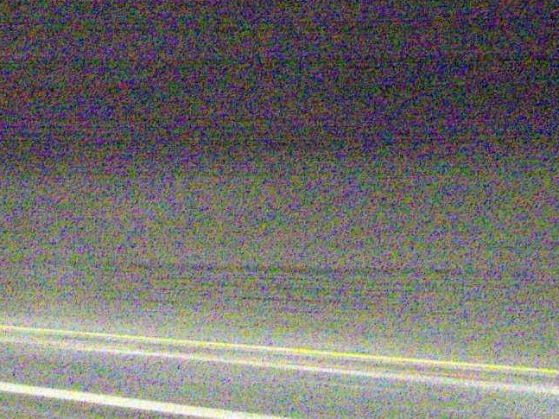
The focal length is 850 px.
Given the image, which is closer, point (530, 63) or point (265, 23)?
point (530, 63)

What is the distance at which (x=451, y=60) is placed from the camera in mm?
9656

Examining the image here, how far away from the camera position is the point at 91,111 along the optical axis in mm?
11439

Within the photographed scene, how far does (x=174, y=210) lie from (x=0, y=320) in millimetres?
2760

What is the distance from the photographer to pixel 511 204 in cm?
961

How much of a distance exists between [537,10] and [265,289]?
419 centimetres

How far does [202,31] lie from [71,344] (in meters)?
4.00

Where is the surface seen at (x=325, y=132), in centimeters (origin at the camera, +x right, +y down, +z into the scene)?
(50, -88, 1032)

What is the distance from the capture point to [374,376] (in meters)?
8.29

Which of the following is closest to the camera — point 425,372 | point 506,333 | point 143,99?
point 425,372

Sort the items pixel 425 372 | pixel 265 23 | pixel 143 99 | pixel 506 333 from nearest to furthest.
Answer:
pixel 425 372 → pixel 506 333 → pixel 265 23 → pixel 143 99

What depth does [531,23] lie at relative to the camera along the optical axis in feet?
30.4

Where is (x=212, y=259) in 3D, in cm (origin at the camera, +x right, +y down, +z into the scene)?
(-87, 62, 1082)

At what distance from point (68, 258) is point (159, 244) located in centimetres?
146

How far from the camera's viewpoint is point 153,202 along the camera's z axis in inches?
442

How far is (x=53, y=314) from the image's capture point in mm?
11459

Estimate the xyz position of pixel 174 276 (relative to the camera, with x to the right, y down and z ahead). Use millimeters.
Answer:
(-1371, 843, 11022)

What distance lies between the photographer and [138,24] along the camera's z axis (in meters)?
10.8

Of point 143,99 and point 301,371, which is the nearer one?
point 301,371

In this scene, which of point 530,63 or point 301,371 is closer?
point 301,371

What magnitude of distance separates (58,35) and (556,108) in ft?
20.3

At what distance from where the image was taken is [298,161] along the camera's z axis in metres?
10.5

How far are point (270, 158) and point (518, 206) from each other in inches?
113
